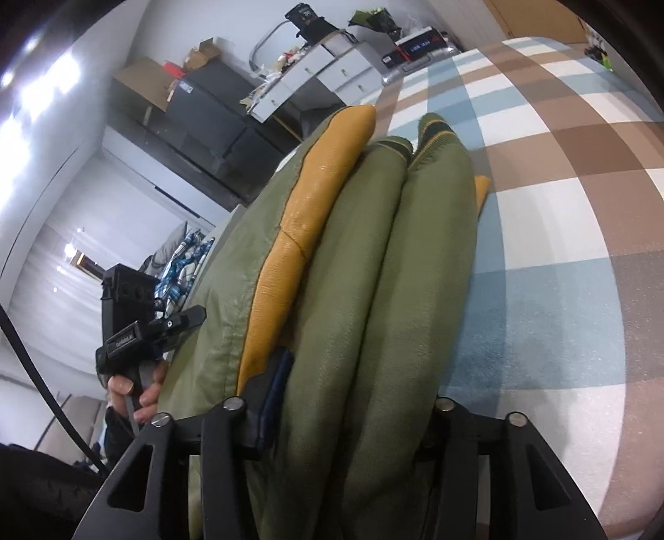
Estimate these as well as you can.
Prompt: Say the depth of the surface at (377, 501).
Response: 0.068 m

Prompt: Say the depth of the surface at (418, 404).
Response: 0.075 m

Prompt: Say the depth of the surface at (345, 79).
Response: 1.149 m

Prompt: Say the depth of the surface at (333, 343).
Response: 0.089 m

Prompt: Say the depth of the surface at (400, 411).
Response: 0.075 m

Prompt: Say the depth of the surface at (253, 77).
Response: 1.352 m

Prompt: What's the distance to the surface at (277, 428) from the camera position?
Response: 0.084 m

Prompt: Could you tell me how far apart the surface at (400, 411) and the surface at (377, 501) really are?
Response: 0.039 m

